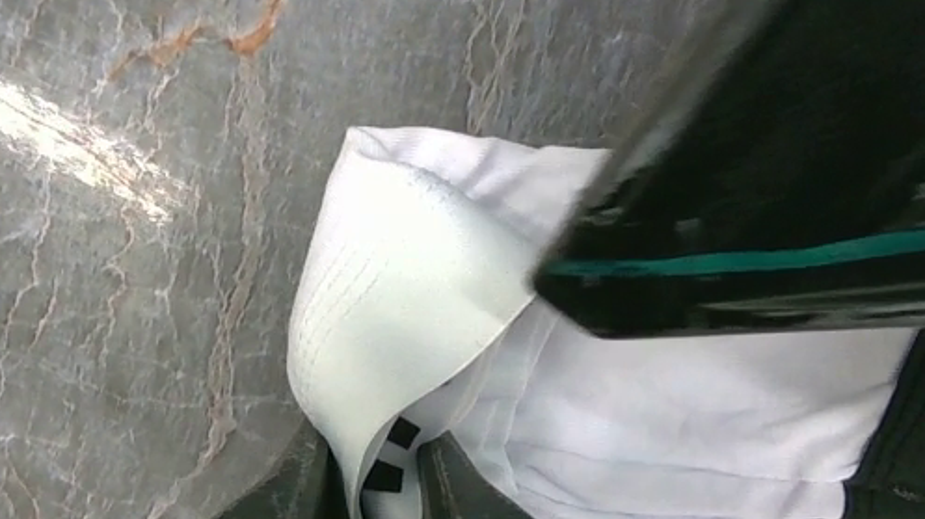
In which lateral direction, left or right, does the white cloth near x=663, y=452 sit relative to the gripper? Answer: Right.
